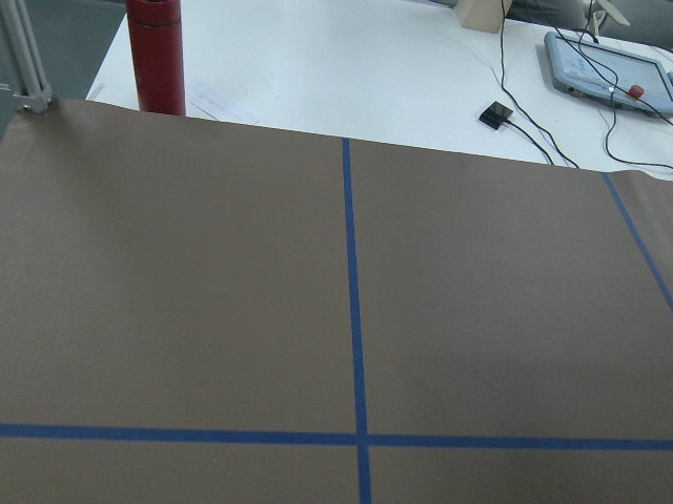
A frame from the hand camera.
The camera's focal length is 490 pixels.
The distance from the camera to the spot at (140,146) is 54 centimetres.
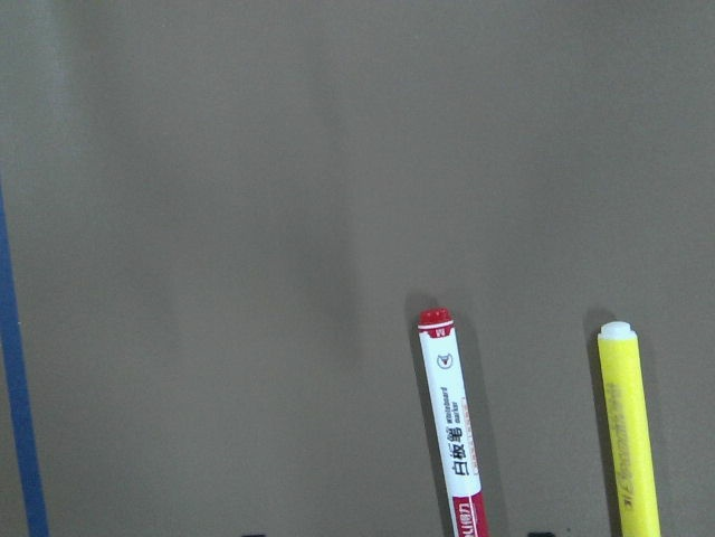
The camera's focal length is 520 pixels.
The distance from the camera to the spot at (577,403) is 24 centimetres.
